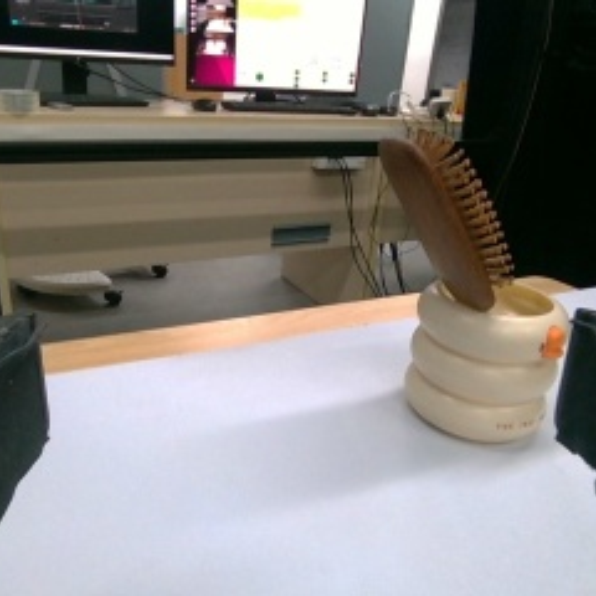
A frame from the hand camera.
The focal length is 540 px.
Quick check: the brown wooden hairbrush wider than 0.02 m? Yes
